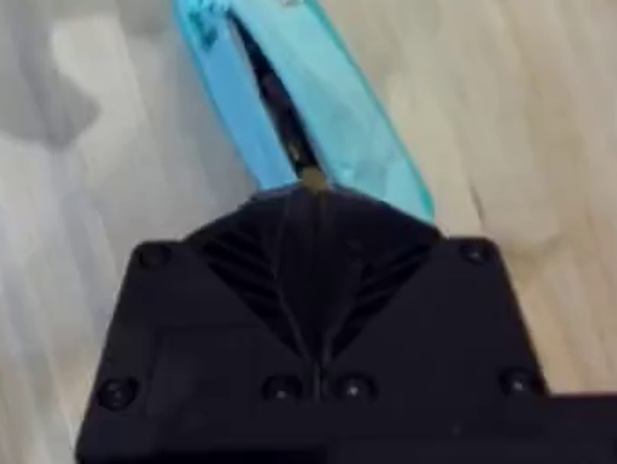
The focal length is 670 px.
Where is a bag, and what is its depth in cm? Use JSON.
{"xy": [322, 92], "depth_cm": 35.1}
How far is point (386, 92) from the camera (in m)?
0.425
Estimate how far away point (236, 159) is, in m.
0.419
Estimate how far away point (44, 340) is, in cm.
40.7
